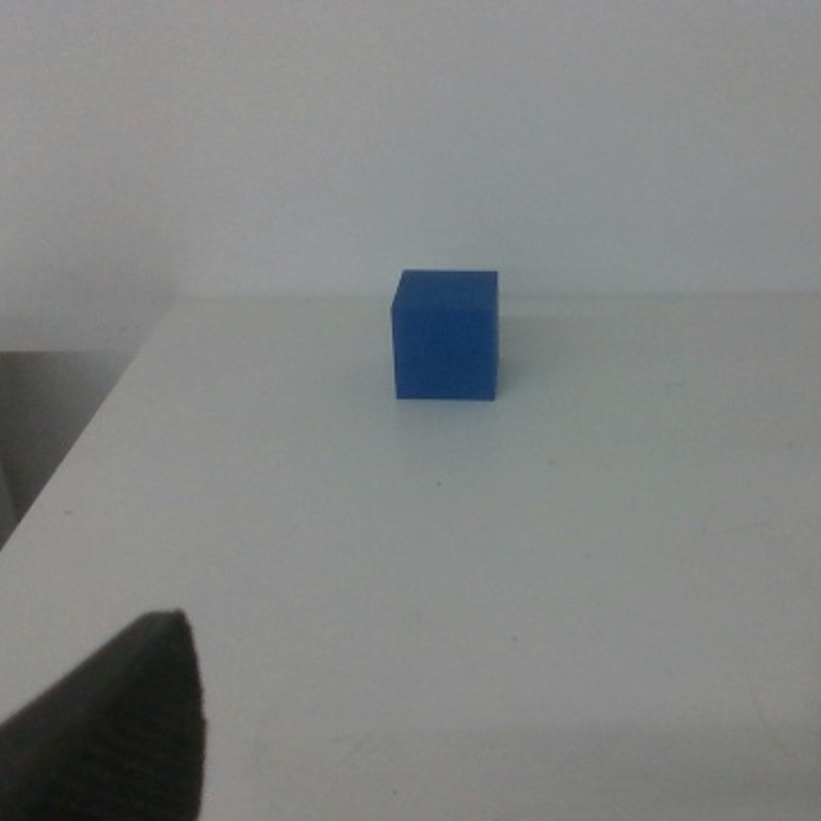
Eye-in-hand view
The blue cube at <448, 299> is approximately 5 centimetres in width.
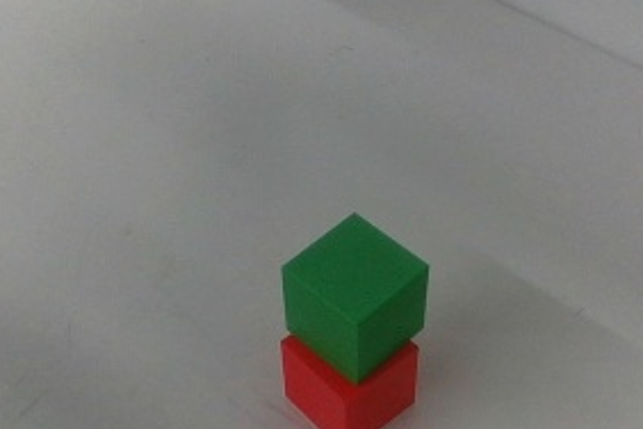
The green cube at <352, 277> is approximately 7 centimetres in width.
